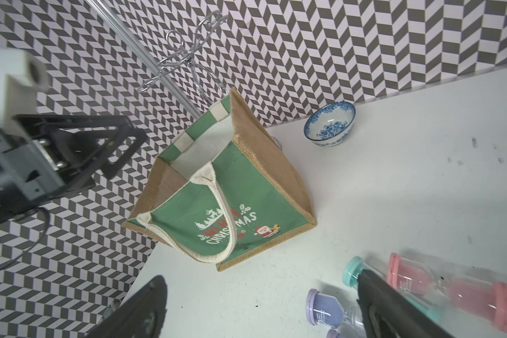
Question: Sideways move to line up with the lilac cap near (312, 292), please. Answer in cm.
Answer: right 8.9

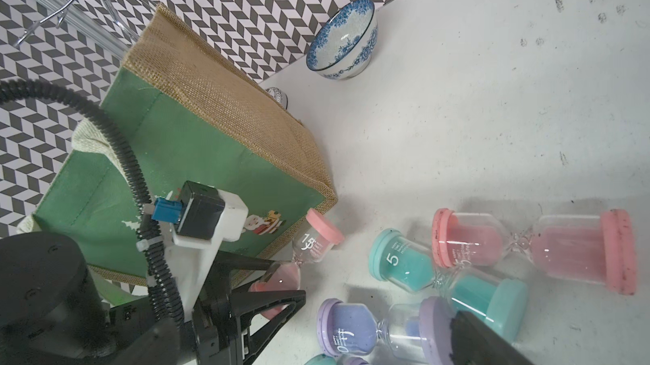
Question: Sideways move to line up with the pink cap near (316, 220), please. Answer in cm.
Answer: right 1.8

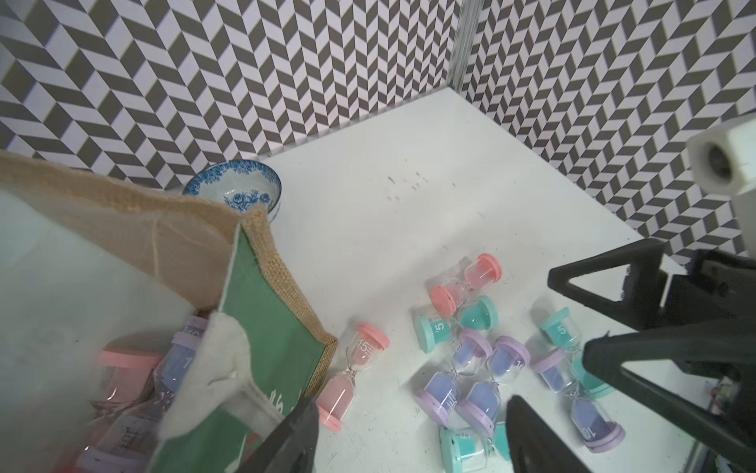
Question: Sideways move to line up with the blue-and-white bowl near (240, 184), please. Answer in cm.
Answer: left 24.2

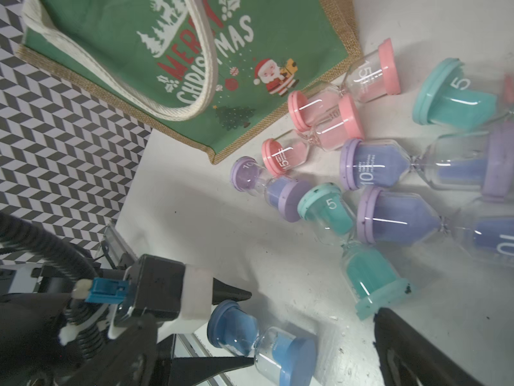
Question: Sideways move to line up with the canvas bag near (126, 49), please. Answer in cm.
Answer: left 11.7

